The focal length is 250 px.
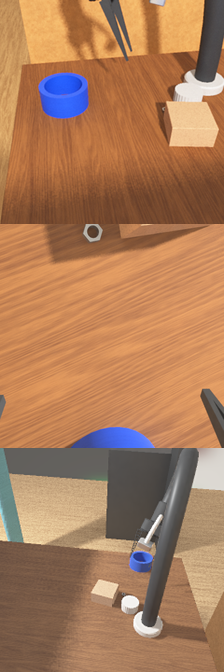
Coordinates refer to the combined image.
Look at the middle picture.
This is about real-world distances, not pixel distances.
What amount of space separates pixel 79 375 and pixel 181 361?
3.62 inches

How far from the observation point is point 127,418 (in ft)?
0.739

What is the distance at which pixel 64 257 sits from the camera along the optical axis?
18.8 cm

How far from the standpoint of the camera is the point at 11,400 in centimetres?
19.6

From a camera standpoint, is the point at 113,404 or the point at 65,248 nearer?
the point at 65,248

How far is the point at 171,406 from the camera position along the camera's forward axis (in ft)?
0.771

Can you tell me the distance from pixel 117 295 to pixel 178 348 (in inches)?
2.89

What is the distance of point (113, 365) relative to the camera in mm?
213

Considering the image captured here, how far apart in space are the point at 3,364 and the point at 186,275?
0.165m

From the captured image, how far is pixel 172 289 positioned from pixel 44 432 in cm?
16.0

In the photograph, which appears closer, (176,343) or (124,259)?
(124,259)

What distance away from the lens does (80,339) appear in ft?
0.662

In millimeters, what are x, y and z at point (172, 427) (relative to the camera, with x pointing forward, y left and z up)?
(239, -56, -85)

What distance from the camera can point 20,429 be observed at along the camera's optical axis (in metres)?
0.202

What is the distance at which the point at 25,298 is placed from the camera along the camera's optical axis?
0.185 m

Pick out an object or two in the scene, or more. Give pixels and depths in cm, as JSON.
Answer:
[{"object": "nut", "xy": [97, 229], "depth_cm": 18.6}]

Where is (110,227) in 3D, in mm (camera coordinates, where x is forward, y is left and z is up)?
(193, 1, 82)

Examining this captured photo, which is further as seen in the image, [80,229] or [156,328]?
[156,328]
